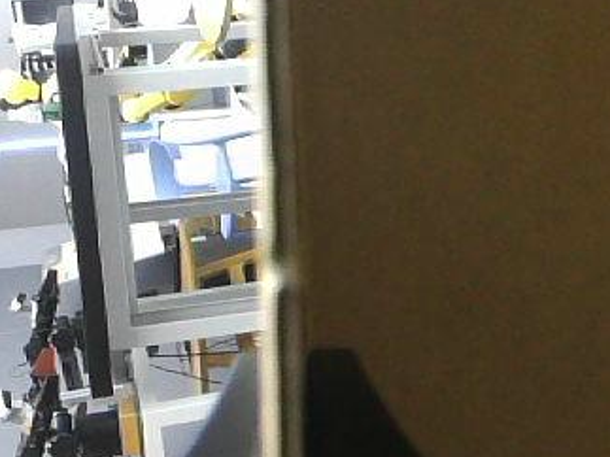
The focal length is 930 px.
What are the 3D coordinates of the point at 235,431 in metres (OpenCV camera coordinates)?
(-0.007, 0.020, 0.095)

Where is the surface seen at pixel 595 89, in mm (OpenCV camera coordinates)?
(38, -18, 123)

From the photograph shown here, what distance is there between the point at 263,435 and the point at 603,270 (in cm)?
5.8

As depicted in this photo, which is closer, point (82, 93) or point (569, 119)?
point (569, 119)

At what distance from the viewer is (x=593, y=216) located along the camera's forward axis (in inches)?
4.99

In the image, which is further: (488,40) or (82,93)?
(82,93)

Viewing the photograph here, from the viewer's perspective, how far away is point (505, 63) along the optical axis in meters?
0.122

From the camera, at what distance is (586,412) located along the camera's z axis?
0.435ft

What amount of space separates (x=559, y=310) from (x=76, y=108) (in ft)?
5.791

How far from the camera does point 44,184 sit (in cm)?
560.6

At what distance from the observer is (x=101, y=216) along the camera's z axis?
189.8 centimetres

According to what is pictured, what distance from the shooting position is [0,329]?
497.1 centimetres

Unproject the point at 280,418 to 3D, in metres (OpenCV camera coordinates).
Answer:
(-0.003, 0.020, 0.098)

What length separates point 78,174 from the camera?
6.099 feet

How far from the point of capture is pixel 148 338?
209.2cm

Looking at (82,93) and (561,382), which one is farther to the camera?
(82,93)

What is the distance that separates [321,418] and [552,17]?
0.198 feet

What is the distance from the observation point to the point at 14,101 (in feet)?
12.343

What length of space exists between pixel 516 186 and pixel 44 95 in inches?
148.26

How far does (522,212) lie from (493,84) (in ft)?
0.058

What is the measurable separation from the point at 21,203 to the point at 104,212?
3.957 metres
